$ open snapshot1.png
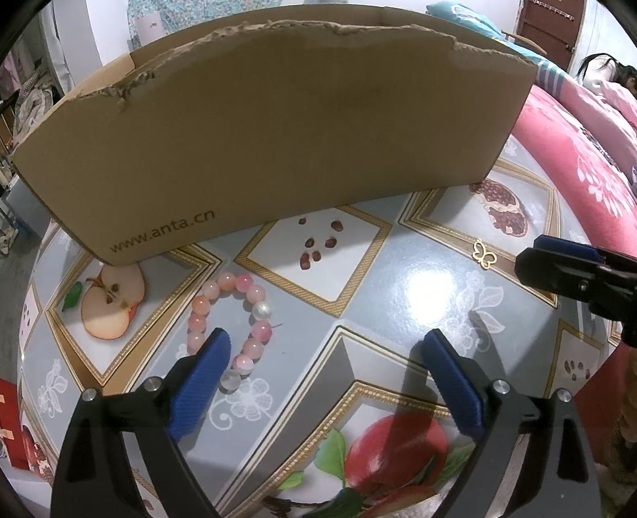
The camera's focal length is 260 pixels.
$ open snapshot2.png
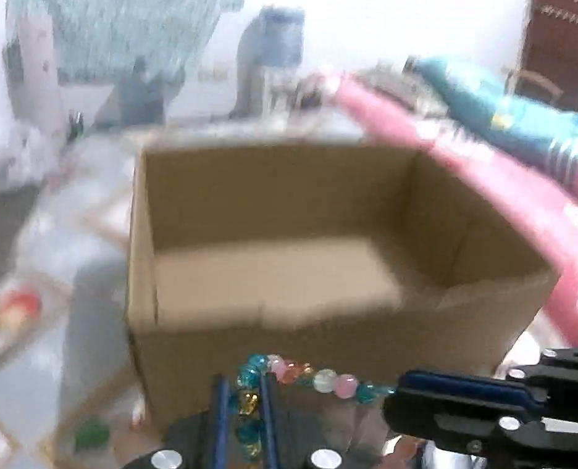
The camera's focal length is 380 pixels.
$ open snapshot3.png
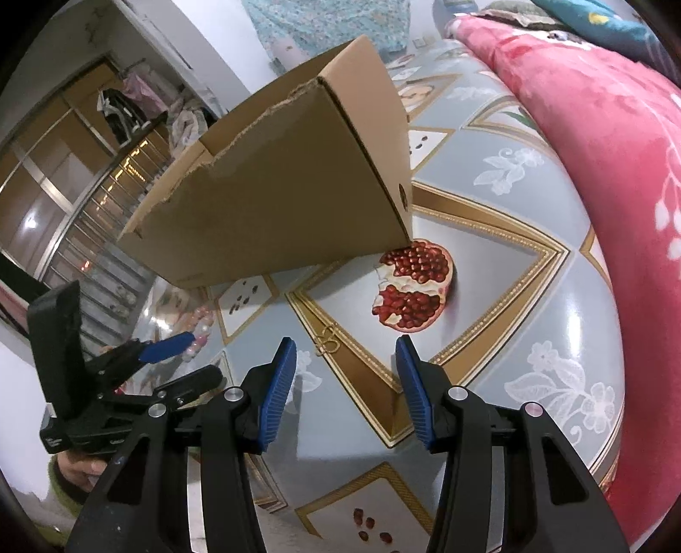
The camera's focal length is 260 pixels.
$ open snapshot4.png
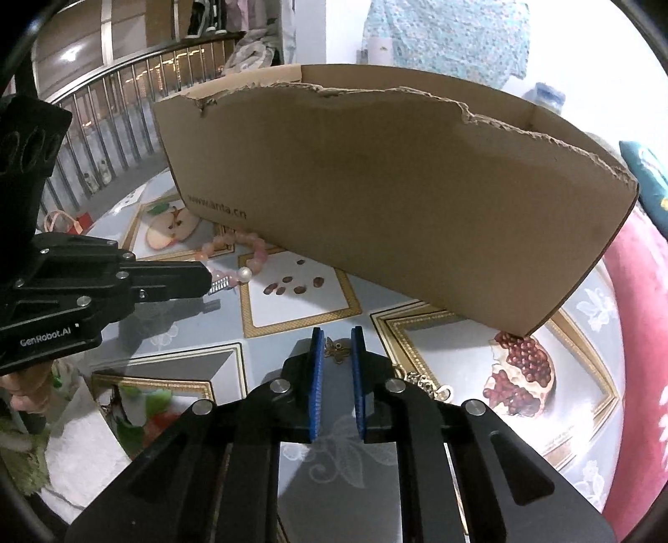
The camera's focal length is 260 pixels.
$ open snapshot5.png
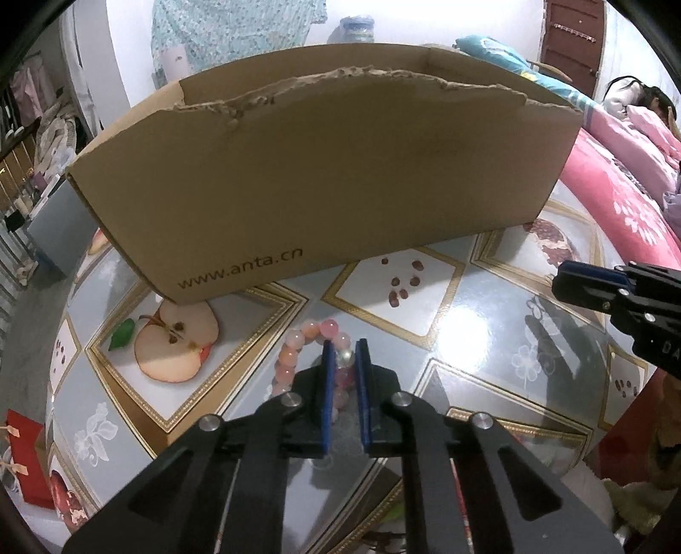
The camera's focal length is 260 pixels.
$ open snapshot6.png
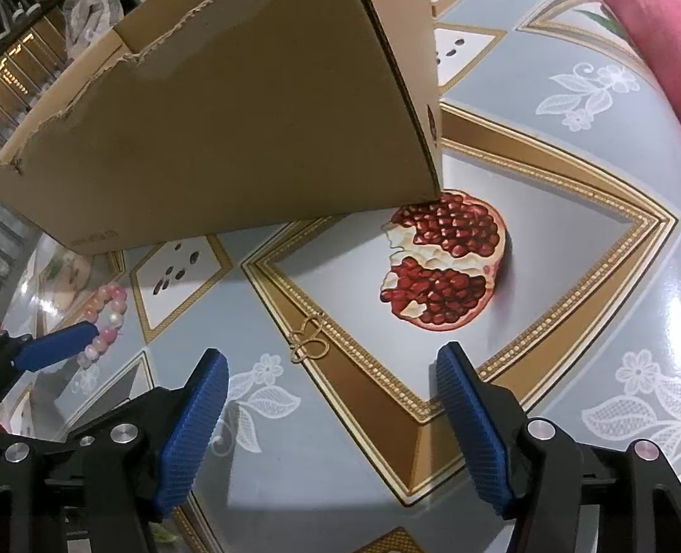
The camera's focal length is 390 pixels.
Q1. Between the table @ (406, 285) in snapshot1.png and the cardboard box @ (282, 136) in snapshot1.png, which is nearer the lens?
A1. The cardboard box.

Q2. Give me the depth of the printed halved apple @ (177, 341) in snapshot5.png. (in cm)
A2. About 13.5 cm.

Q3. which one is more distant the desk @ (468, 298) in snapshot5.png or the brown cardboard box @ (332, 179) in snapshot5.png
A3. The desk.

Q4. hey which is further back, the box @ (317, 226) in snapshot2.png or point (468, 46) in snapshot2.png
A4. Point (468, 46) in snapshot2.png.

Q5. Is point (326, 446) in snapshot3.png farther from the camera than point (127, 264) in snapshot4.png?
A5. Yes.

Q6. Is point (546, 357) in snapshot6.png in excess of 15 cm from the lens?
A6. No.

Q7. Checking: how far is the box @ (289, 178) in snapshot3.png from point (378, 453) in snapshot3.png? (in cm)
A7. About 14.4 cm.

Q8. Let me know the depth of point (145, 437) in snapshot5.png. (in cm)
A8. About 10.0 cm.

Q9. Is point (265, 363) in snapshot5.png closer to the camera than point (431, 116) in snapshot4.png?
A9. No.

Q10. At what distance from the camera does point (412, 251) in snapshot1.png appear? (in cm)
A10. About 14.0 cm.

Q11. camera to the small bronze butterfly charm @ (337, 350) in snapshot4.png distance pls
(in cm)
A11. About 12.7 cm.

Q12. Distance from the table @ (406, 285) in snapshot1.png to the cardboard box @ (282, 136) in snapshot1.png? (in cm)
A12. About 9.6 cm.

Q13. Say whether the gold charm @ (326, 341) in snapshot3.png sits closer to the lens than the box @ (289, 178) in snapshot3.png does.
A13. No.

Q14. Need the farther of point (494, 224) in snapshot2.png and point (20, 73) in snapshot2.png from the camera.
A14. Point (20, 73) in snapshot2.png.

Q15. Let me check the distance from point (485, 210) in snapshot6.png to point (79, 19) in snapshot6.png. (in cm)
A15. About 236.2 cm.

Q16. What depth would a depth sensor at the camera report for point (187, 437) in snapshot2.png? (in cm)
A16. About 7.8 cm.

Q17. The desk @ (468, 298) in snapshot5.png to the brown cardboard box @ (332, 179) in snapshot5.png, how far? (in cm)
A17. About 10.3 cm.

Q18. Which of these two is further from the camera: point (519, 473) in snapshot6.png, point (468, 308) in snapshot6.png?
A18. Point (468, 308) in snapshot6.png.

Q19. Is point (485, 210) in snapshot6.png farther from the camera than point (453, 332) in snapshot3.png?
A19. Yes.

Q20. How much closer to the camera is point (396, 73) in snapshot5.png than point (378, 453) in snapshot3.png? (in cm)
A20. 3.5 cm.

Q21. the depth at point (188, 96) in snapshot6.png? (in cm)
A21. About 11.9 cm.

